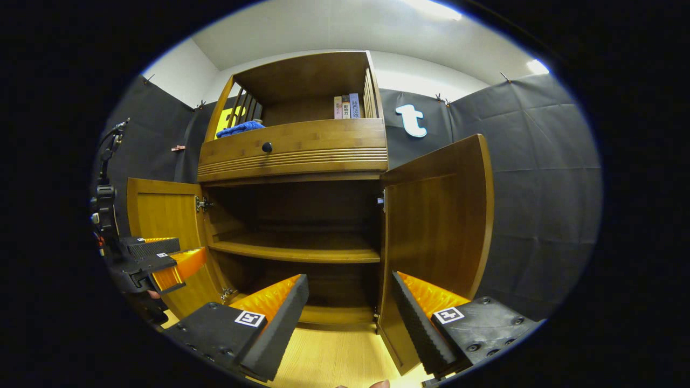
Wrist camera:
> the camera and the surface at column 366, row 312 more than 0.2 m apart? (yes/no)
yes
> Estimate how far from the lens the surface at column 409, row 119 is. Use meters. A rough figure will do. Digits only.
0.91
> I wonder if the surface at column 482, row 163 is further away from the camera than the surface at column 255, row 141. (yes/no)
no
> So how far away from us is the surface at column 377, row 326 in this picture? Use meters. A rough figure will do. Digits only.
0.41
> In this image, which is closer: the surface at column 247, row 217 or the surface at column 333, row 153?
surface at column 333, row 153
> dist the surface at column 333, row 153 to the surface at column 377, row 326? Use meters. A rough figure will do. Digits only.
0.60
